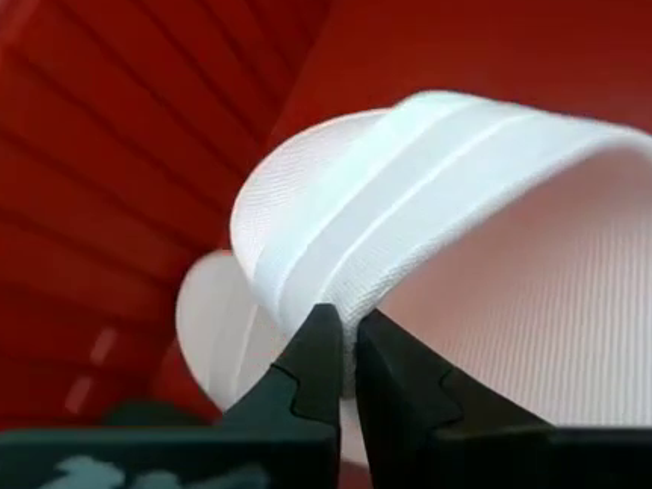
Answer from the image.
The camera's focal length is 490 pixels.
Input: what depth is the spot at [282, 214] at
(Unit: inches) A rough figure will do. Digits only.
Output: 6
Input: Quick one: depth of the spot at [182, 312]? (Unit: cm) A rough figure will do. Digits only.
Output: 31
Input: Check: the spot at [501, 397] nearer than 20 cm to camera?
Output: yes
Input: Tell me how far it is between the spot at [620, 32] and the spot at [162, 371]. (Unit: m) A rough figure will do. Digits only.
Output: 0.37
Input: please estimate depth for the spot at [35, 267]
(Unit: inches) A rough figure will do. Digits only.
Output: 9
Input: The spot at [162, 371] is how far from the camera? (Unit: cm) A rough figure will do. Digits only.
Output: 33
